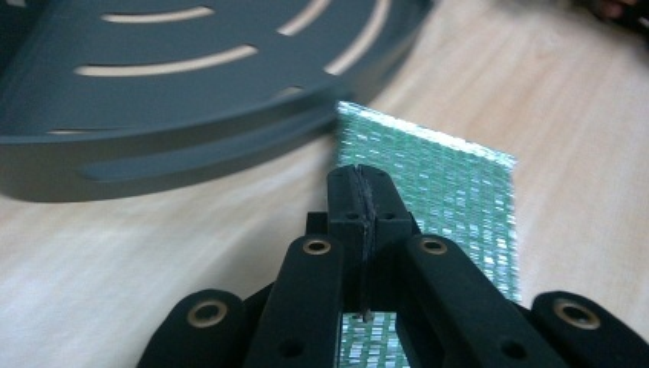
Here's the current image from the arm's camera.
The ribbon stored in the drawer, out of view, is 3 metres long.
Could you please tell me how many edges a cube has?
A cube has twelve edges.
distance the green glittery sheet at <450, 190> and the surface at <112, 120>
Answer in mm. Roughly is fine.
Looks like 161 millimetres.
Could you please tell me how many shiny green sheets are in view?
There is one shiny green sheet in view.
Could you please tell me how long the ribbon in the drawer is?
The ribbon is 3 metres long.
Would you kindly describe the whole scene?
A black gripper reaches over a pale wood-grain surface, partly covering a shiny green item. A dark grey object with a curved edge and long slots sits at the upper left. Something dark and blurry is at the top right corner.
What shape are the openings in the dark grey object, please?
Long, curved slots
